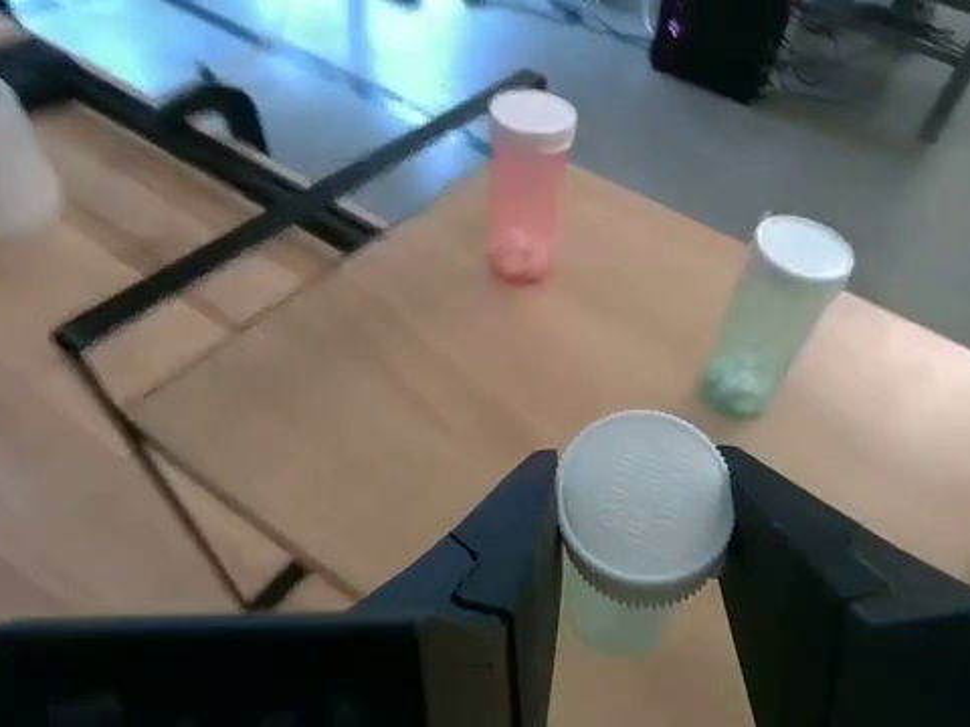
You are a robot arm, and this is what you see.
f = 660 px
Query: hey, quick one: if someone slid the pink bottle over to the white cap @ column 641, row 477, would it be getting closer to the camera or farther from it?
Result: closer
Query: Judging by the image, which way, down or up, should the white cap @ column 641, row 477 go to reach the pink bottle?
Result: up
Query: Quick check: is the pink bottle narrow enough for fingers that open to 1 centimeter?
Result: No.
Query: Toward which side of the image, left or right, must the white cap @ column 641, row 477 move to be horizontally centred?
Result: left
